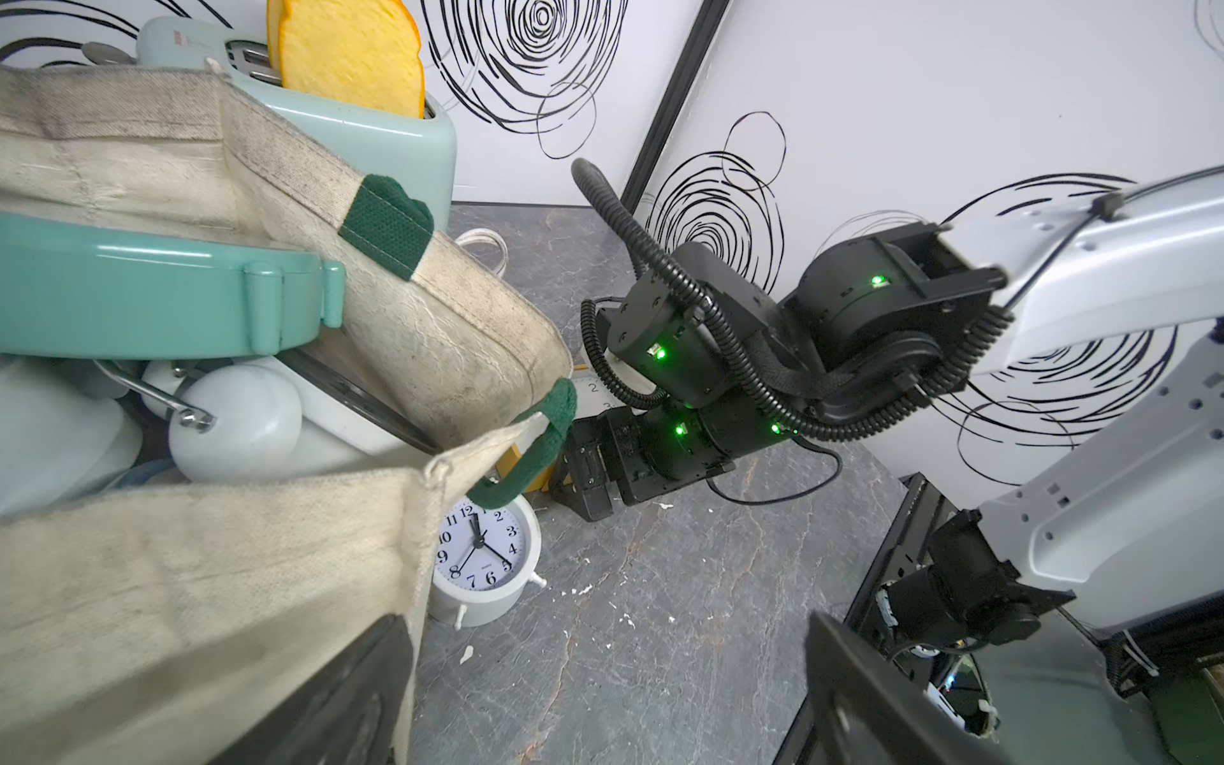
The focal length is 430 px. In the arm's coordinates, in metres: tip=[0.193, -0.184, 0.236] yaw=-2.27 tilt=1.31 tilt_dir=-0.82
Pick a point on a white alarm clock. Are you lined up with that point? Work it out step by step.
White alarm clock: pixel (486, 556)
Spot straight below the gripper: below the picture
Offset right in the picture ≈ -0.004 m
Offset up in the picture ≈ 0.108 m
Picture right, in the arm's axes = (cos(yaw), sin(yaw)) = (cos(-2.27), sin(-2.27)) = (-0.644, -0.765)
Picture up, in the arm's axes = (-sin(yaw), cos(yaw)) = (0.765, -0.644)
Move = offset right × picture right + offset up × picture up = -0.004 × (-0.644, -0.765) + 0.108 × (0.765, -0.644) = (0.085, -0.066) m
Goal = tip + move = (0.193, -0.184) + (0.085, -0.066) = (0.278, -0.250) m
Distance to move = √(0.085² + (-0.066)²) = 0.108 m
Lined up (within 0.02 m)? 0.108 ≥ 0.02, so no
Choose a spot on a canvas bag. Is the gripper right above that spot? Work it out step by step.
Canvas bag: pixel (180, 598)
Spot straight below the gripper: below the picture
Offset right in the picture ≈ -0.092 m
Offset up in the picture ≈ 0.006 m
Picture right, in the arm's axes = (cos(yaw), sin(yaw)) = (cos(-2.27), sin(-2.27)) = (-0.644, -0.765)
Picture up, in the arm's axes = (-sin(yaw), cos(yaw)) = (0.765, -0.644)
Move = offset right × picture right + offset up × picture up = -0.092 × (-0.644, -0.765) + 0.006 × (0.765, -0.644) = (0.064, 0.067) m
Goal = tip + move = (0.193, -0.184) + (0.064, 0.067) = (0.257, -0.117) m
Distance to move = √(0.064² + 0.067²) = 0.093 m
Lined up (within 0.02 m)? 0.093 ≥ 0.02, so no
